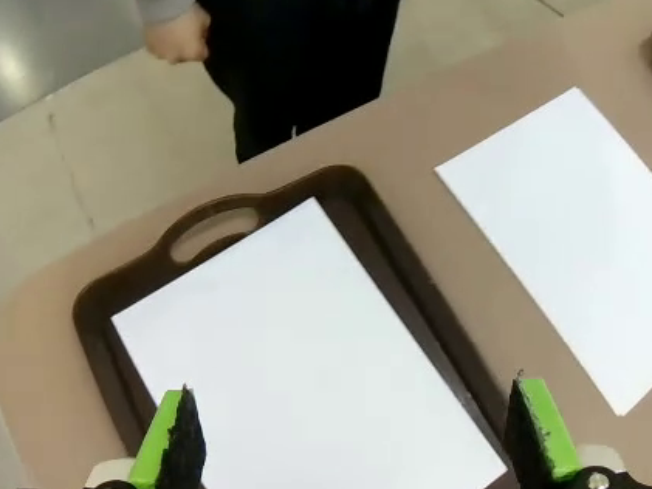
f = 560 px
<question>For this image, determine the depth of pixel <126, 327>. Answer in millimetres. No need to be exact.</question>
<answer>470</answer>
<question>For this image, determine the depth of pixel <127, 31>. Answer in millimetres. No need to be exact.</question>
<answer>1700</answer>
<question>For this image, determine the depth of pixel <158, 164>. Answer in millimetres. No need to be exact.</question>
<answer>1523</answer>
